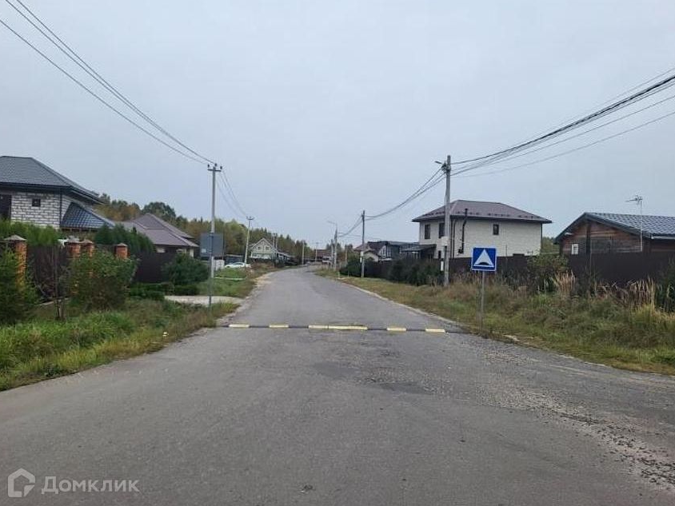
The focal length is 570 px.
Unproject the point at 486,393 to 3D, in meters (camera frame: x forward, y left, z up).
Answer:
(8.08, -2.11, -1.99)

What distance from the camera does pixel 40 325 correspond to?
12228 millimetres

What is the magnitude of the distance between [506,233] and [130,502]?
51.1 m

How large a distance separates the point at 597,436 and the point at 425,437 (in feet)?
6.26

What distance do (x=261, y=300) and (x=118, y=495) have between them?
73.0 feet

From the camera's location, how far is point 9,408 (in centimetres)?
685

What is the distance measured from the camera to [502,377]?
30.9 feet

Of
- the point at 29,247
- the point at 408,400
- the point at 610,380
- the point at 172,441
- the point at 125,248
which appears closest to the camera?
the point at 172,441

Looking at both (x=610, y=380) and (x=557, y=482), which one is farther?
(x=610, y=380)

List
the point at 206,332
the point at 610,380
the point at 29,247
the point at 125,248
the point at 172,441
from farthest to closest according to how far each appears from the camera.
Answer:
the point at 125,248 → the point at 29,247 → the point at 206,332 → the point at 610,380 → the point at 172,441

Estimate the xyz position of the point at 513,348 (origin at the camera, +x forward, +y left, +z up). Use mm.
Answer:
(13222, -4078, -2202)

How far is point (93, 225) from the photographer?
36067 millimetres

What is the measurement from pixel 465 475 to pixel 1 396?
6.13 meters

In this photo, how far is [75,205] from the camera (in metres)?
36.8

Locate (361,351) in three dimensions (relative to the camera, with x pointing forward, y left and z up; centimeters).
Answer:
(1176, -49, -203)

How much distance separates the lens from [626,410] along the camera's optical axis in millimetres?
7406

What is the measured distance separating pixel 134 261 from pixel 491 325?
13091 mm

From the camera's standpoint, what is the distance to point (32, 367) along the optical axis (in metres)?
8.99

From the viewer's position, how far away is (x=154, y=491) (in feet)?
14.2

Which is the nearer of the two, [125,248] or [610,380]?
[610,380]

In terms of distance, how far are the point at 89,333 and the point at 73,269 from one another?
485cm

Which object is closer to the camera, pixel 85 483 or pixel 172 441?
pixel 85 483

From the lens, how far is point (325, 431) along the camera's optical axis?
5.97 m
